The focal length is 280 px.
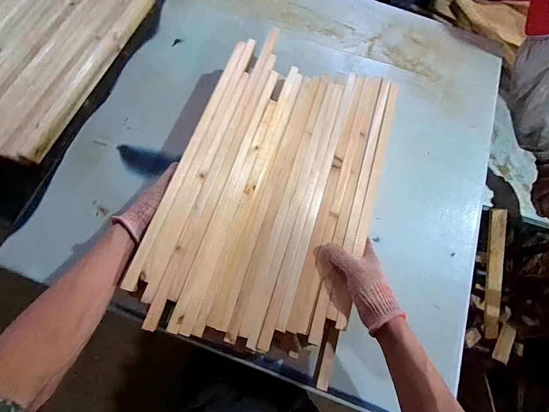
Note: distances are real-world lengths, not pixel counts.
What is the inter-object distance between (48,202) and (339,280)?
547 millimetres

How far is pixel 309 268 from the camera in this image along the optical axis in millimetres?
433

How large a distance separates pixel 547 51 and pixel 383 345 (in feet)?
2.55

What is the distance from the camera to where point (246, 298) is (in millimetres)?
421

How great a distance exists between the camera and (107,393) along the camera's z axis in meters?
1.12

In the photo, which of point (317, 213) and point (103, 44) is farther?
point (103, 44)

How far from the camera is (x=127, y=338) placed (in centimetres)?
119.1

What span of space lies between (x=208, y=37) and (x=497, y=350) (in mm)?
1316

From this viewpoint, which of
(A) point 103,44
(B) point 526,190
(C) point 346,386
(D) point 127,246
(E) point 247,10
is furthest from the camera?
(B) point 526,190

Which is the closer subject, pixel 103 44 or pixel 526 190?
pixel 103 44

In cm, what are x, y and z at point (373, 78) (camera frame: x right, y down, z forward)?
(19.7, -25.3, 55.3)

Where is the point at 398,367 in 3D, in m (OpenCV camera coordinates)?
(0.168, 0.218, 0.375)

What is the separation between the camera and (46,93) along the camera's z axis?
0.56m

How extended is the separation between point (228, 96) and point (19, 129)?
414mm

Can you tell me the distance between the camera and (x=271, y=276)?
0.43 metres

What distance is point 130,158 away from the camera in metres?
0.56

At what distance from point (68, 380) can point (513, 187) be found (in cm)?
171.5

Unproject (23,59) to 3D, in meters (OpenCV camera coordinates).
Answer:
(-0.527, -0.307, 0.581)

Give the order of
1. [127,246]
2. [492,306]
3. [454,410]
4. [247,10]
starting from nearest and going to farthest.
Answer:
[454,410]
[127,246]
[247,10]
[492,306]

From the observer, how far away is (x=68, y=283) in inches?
13.87

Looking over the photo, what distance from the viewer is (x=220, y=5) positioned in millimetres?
694

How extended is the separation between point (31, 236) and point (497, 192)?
1209 mm

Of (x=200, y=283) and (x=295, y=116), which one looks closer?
(x=200, y=283)
